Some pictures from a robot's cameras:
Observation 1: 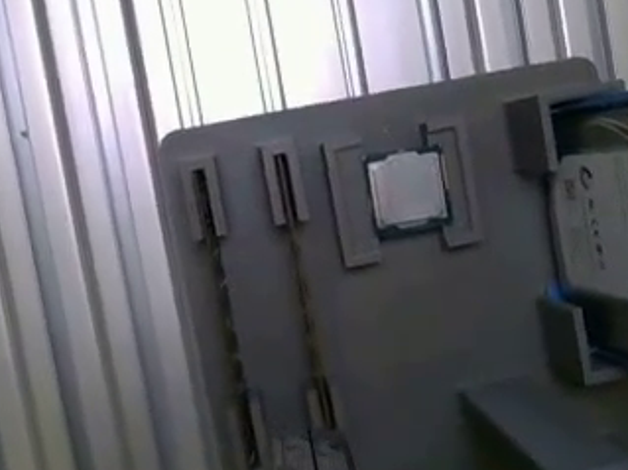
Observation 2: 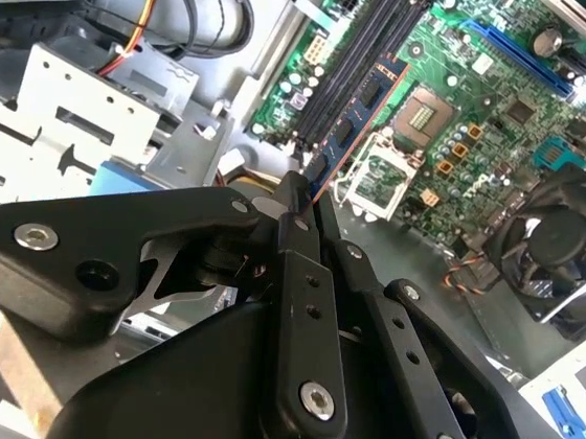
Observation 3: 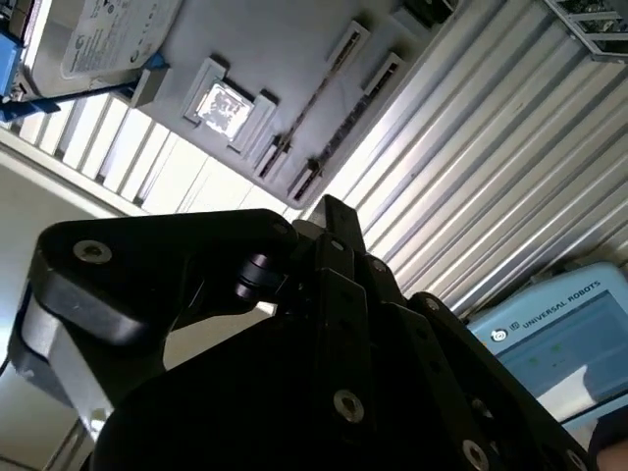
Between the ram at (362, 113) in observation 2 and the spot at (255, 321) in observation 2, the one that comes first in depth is the spot at (255, 321) in observation 2.
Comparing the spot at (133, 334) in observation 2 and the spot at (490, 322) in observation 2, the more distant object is the spot at (490, 322) in observation 2.
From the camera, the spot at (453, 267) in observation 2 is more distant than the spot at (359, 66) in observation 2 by 5 cm.
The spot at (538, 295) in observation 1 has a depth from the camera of 37 cm.
